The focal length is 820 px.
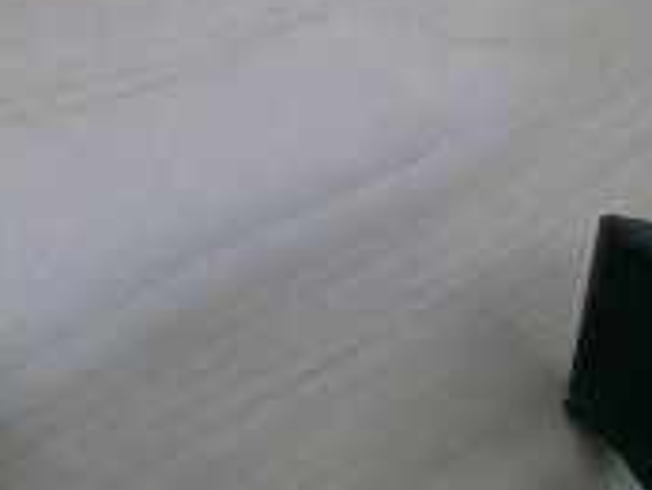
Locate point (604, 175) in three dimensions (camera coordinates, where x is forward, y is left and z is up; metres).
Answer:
(0.123, -0.038, 0.010)

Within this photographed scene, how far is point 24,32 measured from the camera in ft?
0.389

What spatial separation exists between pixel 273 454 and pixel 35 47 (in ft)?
0.227

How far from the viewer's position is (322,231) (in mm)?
112

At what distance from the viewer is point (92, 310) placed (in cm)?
10.1

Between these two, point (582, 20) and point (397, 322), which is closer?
point (397, 322)

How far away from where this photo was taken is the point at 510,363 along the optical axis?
108 millimetres

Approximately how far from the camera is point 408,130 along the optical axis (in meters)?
0.122

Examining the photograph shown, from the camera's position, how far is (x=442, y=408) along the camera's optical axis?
10.4cm

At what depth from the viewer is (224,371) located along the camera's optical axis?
10.1 centimetres

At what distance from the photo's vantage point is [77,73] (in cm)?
11.7

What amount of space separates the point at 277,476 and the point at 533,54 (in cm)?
7.5

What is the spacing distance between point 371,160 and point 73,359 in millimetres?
50

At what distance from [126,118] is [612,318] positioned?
6.7cm

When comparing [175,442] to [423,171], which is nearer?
[175,442]

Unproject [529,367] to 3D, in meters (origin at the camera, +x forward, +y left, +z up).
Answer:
(0.109, -0.024, -0.015)

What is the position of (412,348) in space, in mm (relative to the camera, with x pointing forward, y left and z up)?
(107, -10, -13)

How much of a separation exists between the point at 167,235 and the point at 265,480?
0.034 m

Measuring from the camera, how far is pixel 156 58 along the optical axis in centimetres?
12.0

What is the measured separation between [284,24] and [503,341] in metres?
0.057

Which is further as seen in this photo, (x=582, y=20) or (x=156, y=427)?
(x=582, y=20)
